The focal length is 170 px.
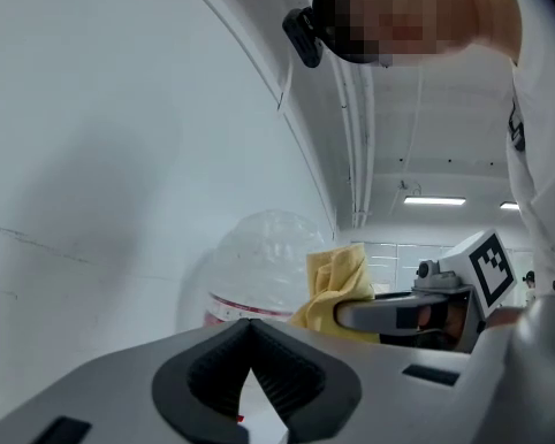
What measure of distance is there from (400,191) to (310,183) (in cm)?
218.8

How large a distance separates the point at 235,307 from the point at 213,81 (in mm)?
623

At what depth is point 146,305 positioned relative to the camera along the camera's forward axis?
254 millimetres

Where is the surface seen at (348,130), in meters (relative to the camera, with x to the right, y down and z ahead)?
(0.682, -0.860, 1.543)

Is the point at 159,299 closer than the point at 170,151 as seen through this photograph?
Yes

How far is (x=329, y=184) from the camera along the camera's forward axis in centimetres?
249.9

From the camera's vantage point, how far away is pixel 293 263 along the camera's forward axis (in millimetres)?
300

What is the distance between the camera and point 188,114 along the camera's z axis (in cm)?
36.1

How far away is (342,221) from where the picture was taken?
12.239 ft

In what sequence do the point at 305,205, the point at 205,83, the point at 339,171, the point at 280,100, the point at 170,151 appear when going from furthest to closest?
1. the point at 339,171
2. the point at 305,205
3. the point at 280,100
4. the point at 205,83
5. the point at 170,151

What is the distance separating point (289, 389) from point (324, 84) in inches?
93.40

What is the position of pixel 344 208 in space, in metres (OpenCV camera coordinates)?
(1.431, -0.289, 3.675)

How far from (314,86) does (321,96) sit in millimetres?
187

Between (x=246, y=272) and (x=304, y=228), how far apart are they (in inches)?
4.99

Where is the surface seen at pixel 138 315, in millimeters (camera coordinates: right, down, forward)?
(-257, 177, 234)

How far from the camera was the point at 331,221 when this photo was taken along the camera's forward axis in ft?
8.140

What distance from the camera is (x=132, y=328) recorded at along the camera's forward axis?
0.718 feet

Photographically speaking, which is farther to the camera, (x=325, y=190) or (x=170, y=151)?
(x=325, y=190)

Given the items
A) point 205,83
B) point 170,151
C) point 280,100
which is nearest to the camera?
point 170,151

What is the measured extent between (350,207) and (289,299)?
3698 mm

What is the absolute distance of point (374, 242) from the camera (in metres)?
3.517

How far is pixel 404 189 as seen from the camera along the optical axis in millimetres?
2360

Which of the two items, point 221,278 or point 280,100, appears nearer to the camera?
point 221,278
